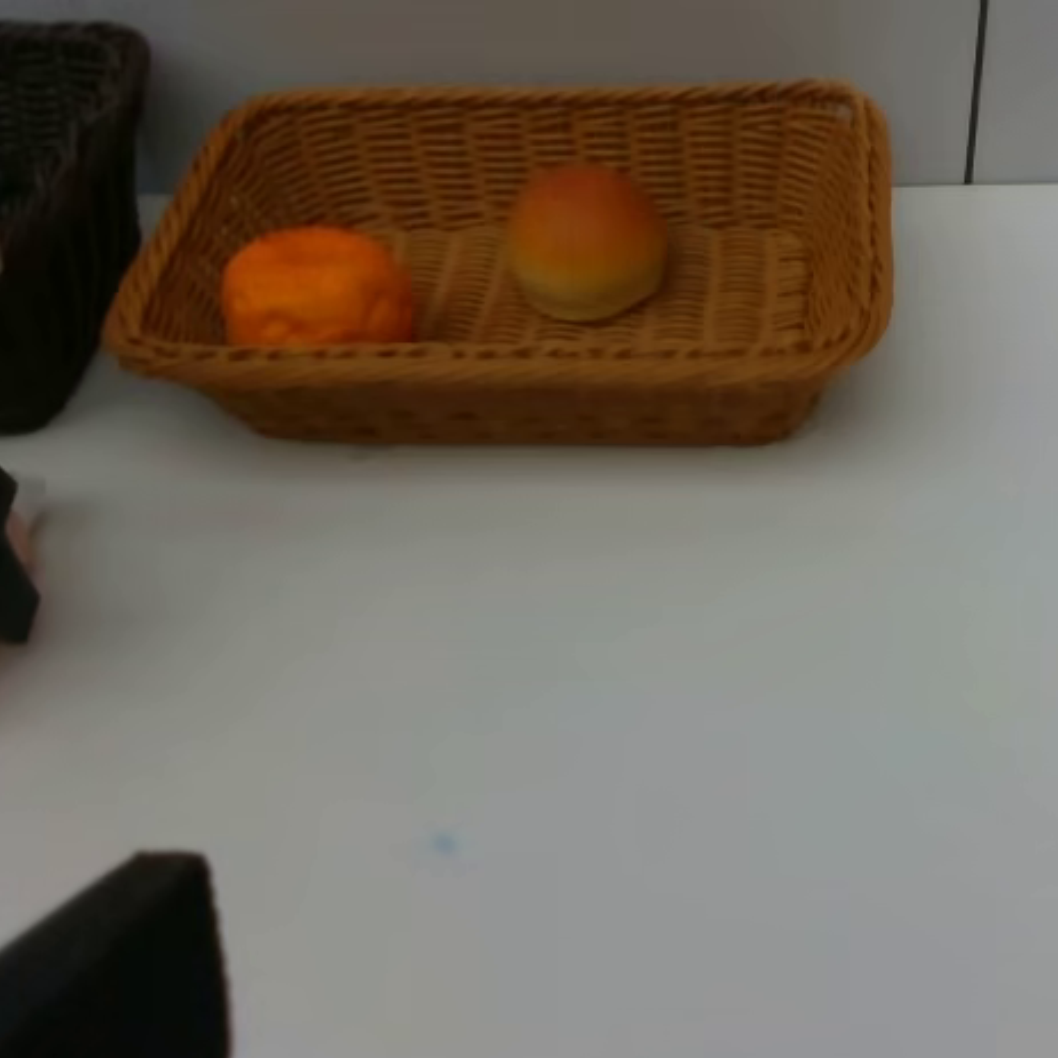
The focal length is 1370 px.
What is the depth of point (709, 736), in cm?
45.0
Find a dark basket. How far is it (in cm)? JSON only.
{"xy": [55, 85], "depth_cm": 61.5}
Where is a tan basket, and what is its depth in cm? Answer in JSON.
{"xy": [766, 177], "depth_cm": 61.9}
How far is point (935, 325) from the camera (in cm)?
58.7
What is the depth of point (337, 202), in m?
0.637
